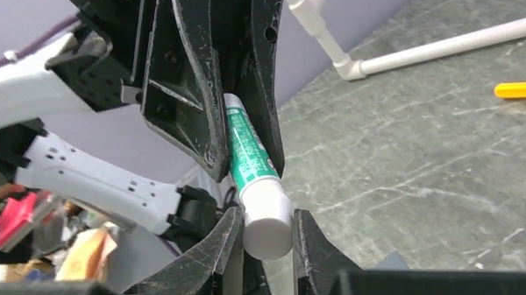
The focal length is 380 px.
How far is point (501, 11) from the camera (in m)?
0.61
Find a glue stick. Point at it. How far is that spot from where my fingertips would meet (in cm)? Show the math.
Where the fingertips would meet: pixel (273, 216), depth ≈ 14.9 cm
Glue stick: pixel (264, 200), depth ≈ 14.5 cm
Ahead = object depth − fingertip depth = 14.5 − 14.9 = -0.4 cm
Right of the fingertips ≈ -0.3 cm
Down from the fingertips ≈ -0.7 cm
Distance = √(ahead² + right² + down²) = √((-0.4)² + (-0.3)² + (-0.7)²) = 0.9 cm
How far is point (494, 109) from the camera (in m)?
0.51
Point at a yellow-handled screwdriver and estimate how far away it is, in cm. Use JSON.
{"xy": [522, 89], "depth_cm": 48.4}
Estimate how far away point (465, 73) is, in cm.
57.8
